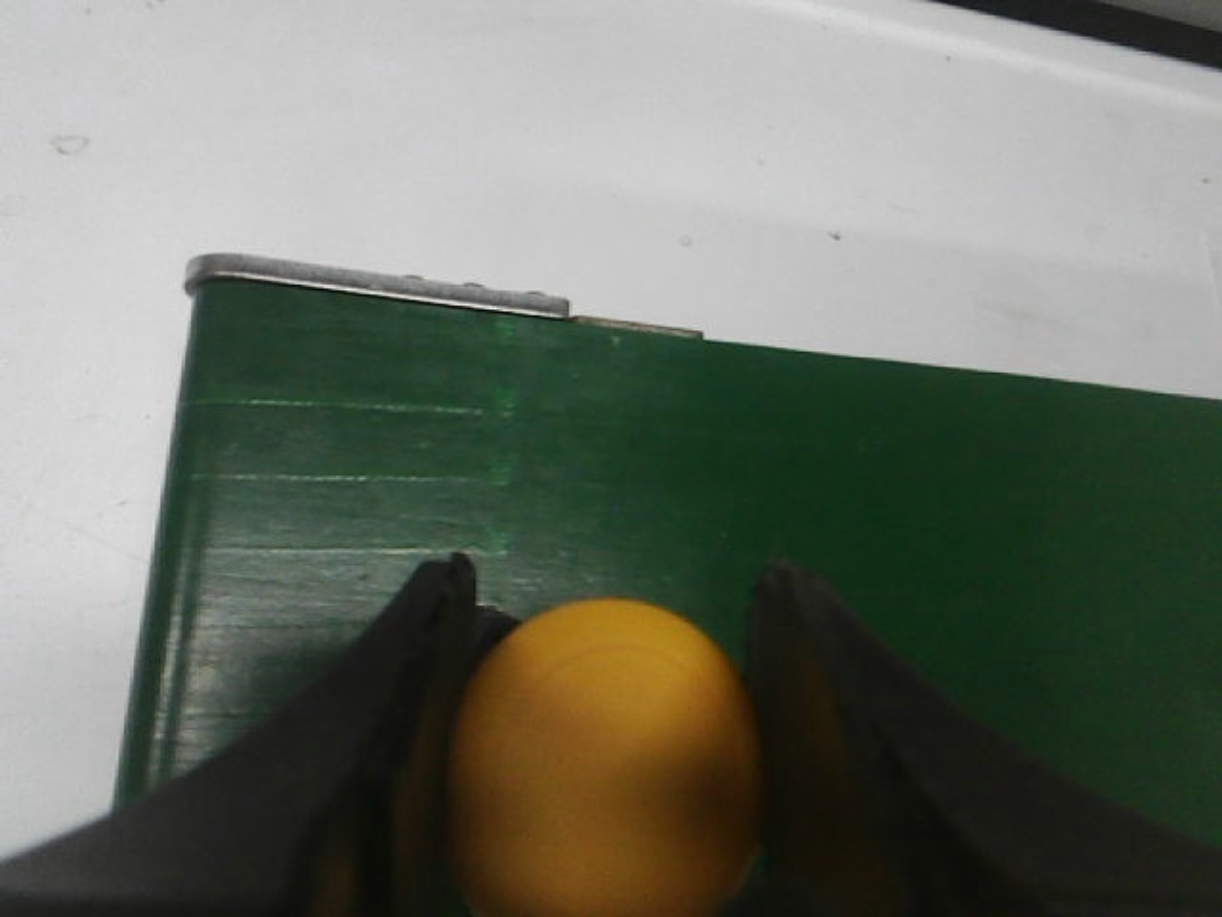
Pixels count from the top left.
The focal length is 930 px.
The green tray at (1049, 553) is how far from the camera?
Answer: roughly 22.8 centimeters
